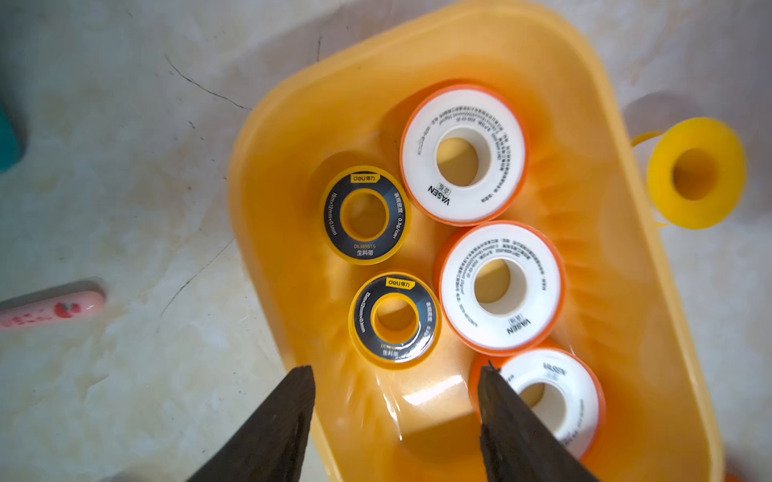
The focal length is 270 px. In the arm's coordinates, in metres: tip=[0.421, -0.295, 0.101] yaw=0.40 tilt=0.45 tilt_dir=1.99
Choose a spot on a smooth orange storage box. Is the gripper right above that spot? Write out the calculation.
Smooth orange storage box: pixel (395, 422)
Going straight down, the gripper lands at: (389, 315)
Error right in the picture ≈ 0.003 m
Error up in the picture ≈ -0.067 m
Picture right, in the arm's axes = (cos(yaw), sin(yaw)) = (cos(0.40), sin(0.40)) = (0.921, 0.389)
Picture up, in the arm's axes = (-sin(yaw), cos(yaw)) = (-0.389, 0.921)
Move = error right × picture right + error up × picture up = 0.003 × (0.921, 0.389) + (-0.067) × (-0.389, 0.921) = (0.029, -0.061) m
New position = tip + move = (0.421, -0.295) + (0.029, -0.061) = (0.450, -0.356) m
Distance to move = √(0.029² + (-0.061)²) = 0.068 m
Lined up (within 0.02 m)? 0.068 ≥ 0.02, so no
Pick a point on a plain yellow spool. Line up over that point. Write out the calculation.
Plain yellow spool: pixel (695, 173)
Going straight down, the gripper lands at: (389, 315)
Error right in the picture ≈ 0.172 m
Error up in the picture ≈ 0.080 m
Picture right, in the arm's axes = (cos(yaw), sin(yaw)) = (cos(0.40), sin(0.40)) = (0.921, 0.389)
Picture up, in the arm's axes = (-sin(yaw), cos(yaw)) = (-0.389, 0.921)
Move = error right × picture right + error up × picture up = 0.172 × (0.921, 0.389) + 0.080 × (-0.389, 0.921) = (0.127, 0.141) m
New position = tip + move = (0.421, -0.295) + (0.127, 0.141) = (0.548, -0.154) m
Distance to move = √(0.127² + 0.141²) = 0.190 m
Lined up before moving (within 0.02 m)? 0.190 ≥ 0.02, so no
